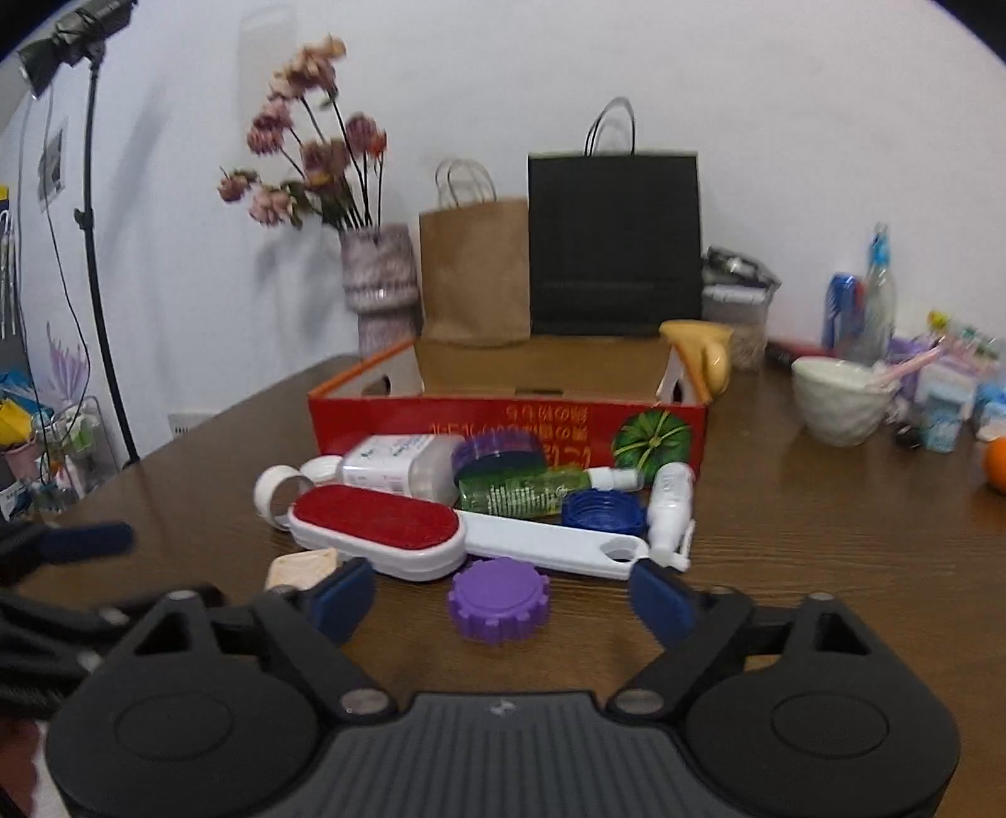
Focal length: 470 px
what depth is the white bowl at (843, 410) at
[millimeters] approximately 365 mm
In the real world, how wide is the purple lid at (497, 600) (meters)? approximately 0.052 m
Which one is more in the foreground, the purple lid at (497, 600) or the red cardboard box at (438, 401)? the purple lid
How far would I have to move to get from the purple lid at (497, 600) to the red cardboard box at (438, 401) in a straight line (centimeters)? approximately 17.9 cm
